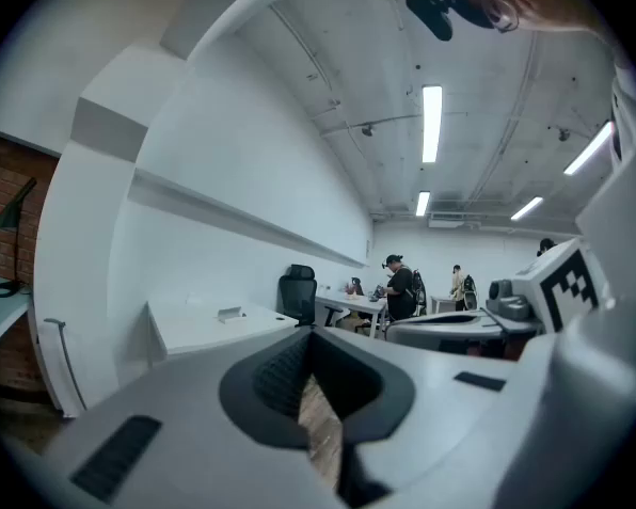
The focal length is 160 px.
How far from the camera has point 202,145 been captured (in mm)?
734

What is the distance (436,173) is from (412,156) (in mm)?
727

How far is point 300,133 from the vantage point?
154.8 cm

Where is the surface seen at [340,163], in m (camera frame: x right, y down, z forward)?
(0.402, -1.568, 2.531)

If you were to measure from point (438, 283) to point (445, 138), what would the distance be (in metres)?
3.61

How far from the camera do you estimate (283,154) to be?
1357mm

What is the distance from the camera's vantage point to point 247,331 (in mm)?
719

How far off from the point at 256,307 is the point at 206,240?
24.46 inches

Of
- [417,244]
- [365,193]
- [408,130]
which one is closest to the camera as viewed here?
[408,130]

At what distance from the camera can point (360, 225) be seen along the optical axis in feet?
11.58

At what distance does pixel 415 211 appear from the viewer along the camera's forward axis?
3.32 m

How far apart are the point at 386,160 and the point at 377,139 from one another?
1.744 feet

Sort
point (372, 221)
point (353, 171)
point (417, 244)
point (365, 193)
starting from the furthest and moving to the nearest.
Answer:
point (372, 221), point (417, 244), point (365, 193), point (353, 171)

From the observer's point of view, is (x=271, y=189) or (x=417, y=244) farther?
(x=417, y=244)

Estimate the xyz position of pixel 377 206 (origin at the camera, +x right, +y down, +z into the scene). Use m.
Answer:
(1.552, -1.250, 3.962)

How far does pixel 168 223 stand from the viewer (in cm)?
75.4

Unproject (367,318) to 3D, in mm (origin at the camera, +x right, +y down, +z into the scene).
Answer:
(946, 1229, 2903)

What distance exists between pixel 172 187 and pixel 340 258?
2.69 m

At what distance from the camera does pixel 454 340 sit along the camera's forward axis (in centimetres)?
8.9

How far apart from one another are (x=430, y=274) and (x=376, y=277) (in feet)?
5.11

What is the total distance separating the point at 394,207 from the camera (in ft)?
13.46

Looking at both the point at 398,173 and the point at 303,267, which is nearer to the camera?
the point at 303,267

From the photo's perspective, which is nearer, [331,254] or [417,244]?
[331,254]
